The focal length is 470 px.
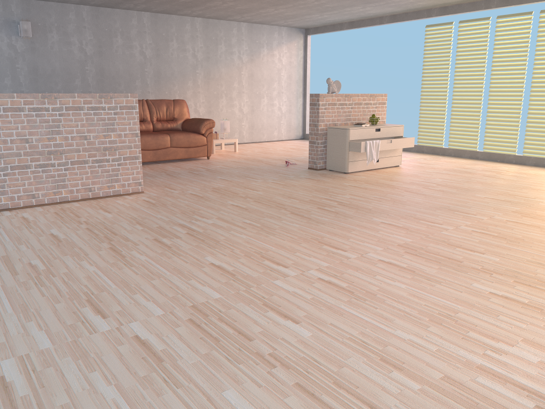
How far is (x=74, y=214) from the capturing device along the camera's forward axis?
423 centimetres

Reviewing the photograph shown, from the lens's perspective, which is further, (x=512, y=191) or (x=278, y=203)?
(x=512, y=191)

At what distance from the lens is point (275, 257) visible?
3.13 m

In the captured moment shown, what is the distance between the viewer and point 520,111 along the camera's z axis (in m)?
7.17

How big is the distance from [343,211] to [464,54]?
4.91 m

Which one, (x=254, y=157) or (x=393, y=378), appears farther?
(x=254, y=157)

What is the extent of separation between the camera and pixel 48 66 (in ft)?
25.1

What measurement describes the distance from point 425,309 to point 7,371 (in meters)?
1.89

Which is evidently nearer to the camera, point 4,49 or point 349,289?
point 349,289

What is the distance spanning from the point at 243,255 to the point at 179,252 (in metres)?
0.45

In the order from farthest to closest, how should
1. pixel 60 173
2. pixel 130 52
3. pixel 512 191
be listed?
1. pixel 130 52
2. pixel 512 191
3. pixel 60 173

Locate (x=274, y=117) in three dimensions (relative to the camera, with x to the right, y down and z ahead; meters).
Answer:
(0.04, -1.93, 10.56)

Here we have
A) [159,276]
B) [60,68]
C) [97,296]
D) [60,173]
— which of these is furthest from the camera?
[60,68]

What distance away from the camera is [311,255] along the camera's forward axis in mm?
3164

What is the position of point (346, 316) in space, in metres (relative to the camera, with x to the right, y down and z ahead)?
(0.36, 0.55, 2.30)

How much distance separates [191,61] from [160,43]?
698 mm

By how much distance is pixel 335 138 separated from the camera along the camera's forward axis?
6.45 metres

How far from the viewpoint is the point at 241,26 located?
31.6 ft

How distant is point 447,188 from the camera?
543cm

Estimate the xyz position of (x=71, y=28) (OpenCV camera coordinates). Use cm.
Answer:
(-329, -288, 774)

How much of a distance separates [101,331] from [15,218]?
8.16 feet

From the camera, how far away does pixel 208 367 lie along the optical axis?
6.15 feet

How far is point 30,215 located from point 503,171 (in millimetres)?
5944
